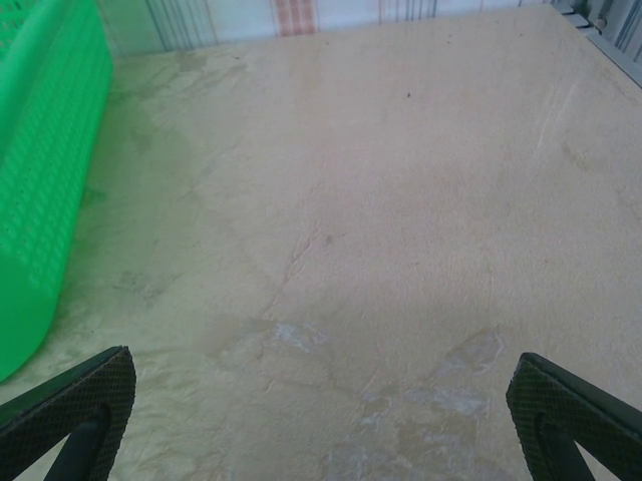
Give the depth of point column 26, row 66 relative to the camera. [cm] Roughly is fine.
19 centimetres
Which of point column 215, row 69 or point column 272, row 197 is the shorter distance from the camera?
point column 272, row 197
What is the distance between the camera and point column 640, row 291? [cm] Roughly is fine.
17 centimetres
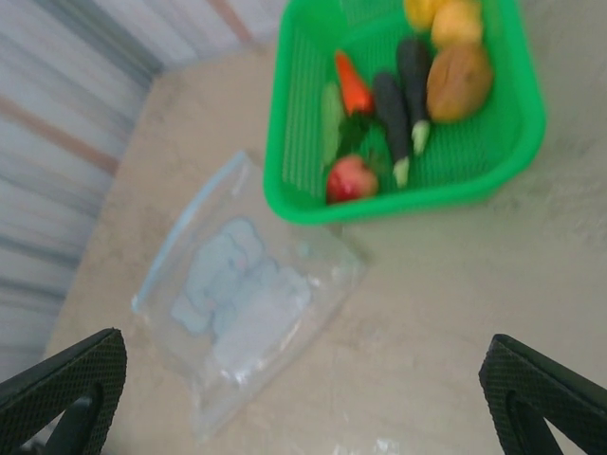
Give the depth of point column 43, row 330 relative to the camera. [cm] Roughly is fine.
74 centimetres
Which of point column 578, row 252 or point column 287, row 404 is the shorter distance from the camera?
point column 578, row 252
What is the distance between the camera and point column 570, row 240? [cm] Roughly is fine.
32 centimetres
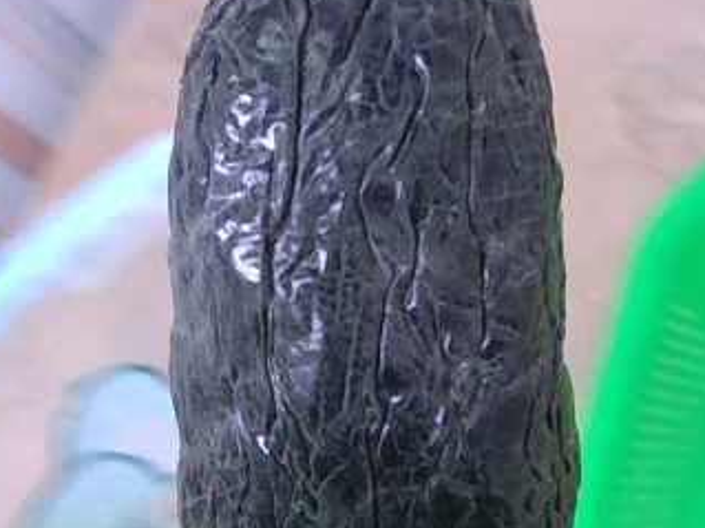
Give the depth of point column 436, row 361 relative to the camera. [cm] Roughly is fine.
8 centimetres
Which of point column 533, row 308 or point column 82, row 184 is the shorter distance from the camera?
point column 533, row 308
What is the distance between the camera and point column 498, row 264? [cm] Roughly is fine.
8 centimetres
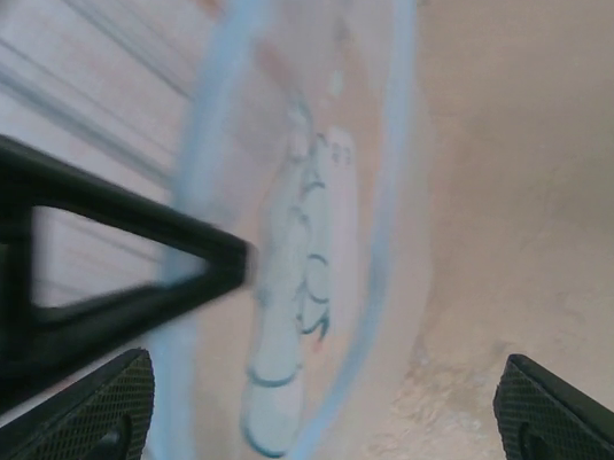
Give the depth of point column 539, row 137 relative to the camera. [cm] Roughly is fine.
41 centimetres
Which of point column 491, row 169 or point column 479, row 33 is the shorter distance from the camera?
point column 491, row 169
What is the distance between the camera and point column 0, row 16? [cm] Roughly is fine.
45 centimetres
